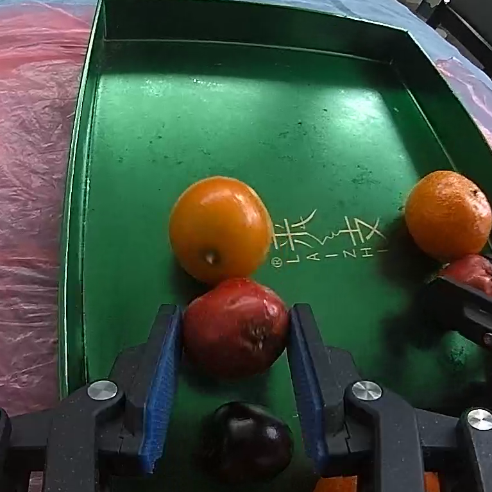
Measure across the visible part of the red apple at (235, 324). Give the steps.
Physical span ≈ 3.0 cm
Opposite edges: (235, 278), (235, 378)
Apparent span = 378 - 278 = 100 px
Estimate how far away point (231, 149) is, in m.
0.191
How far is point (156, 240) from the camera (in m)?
0.155
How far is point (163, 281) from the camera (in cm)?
14.6
